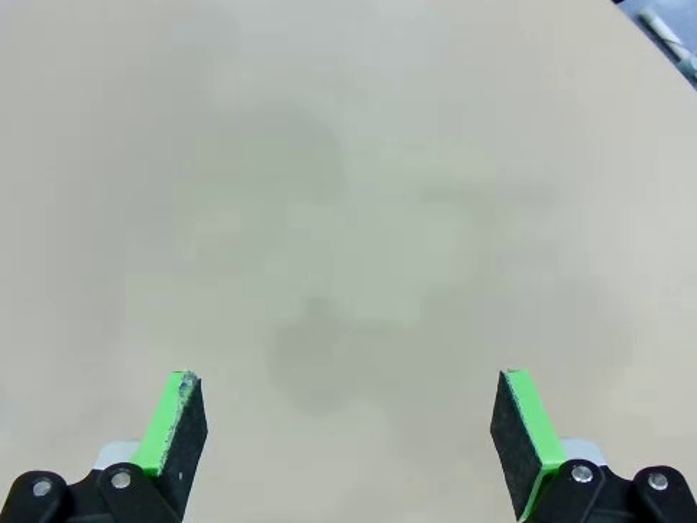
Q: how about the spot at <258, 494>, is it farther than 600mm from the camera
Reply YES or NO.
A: NO
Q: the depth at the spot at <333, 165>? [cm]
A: 27.6cm
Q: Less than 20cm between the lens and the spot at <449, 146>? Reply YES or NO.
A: NO
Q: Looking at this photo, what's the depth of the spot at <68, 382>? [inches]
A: 9.5in
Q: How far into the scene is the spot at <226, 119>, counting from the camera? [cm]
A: 26.7cm
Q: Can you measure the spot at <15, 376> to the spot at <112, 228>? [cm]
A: 9.7cm
